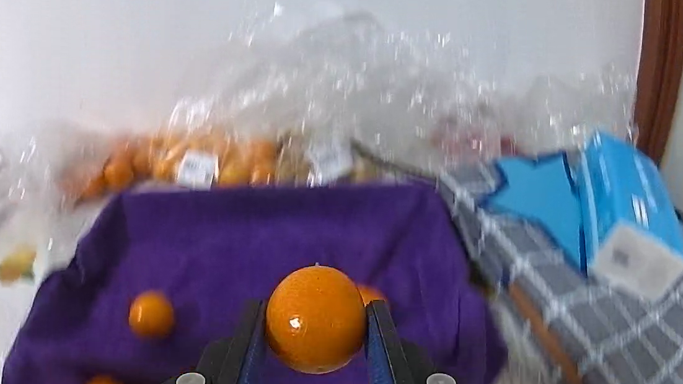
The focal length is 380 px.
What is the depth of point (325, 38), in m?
0.428
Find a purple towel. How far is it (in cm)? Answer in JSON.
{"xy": [220, 249], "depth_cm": 34.5}
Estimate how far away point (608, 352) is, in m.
0.173
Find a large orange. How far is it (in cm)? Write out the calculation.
Pixel: (317, 321)
Edges: (315, 266), (315, 373)
Size in pixels = 373 - 266 = 107 px
Real size ≈ 3.2 cm
Distance = focal length * real size / size in pixels = 380 * 3.2 / 107 = 11.4 cm
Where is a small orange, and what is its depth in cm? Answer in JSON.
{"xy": [152, 313], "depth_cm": 25.3}
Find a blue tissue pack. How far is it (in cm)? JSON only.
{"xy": [630, 226], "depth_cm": 20.6}
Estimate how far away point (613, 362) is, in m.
0.167
